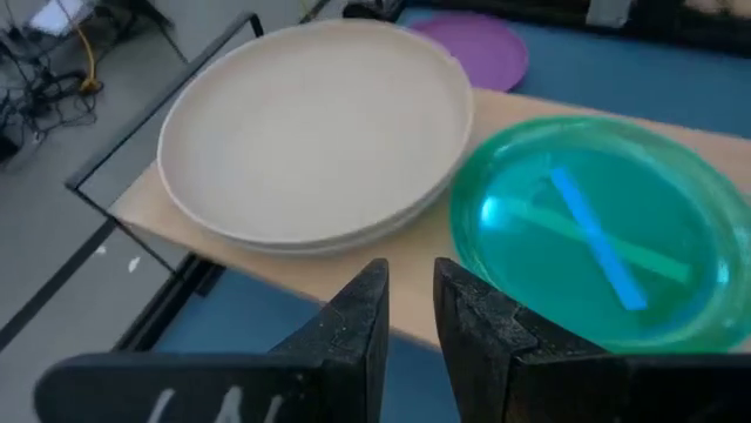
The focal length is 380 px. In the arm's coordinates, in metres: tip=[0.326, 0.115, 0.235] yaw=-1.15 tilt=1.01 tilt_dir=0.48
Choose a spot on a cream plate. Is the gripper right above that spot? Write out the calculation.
Cream plate: pixel (313, 134)
Where the gripper would land: (416, 369)
Offset right in the picture ≈ -0.063 m
Offset up in the picture ≈ 0.158 m
Picture right, in the arm's axes = (cos(yaw), sin(yaw)) = (cos(-1.15), sin(-1.15)) = (0.408, -0.913)
Picture up, in the arm's axes = (-sin(yaw), cos(yaw)) = (0.913, 0.408)
Move = offset right · picture right + offset up · picture up = -0.063 · (0.408, -0.913) + 0.158 · (0.913, 0.408) = (0.119, 0.122) m
New position = tip + move = (0.326, 0.115) + (0.119, 0.122) = (0.445, 0.237) m
Distance to move = √(0.119² + 0.122²) = 0.170 m
Lined up (within 0.02 m)? 0.170 ≥ 0.02, so no
